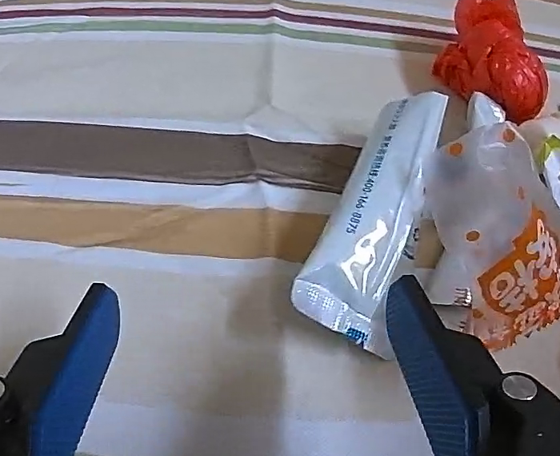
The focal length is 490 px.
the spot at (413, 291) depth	11.1 centimeters
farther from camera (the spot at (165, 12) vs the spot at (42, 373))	the spot at (165, 12)
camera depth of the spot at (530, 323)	13.0 centimeters
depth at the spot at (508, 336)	13.8 centimeters
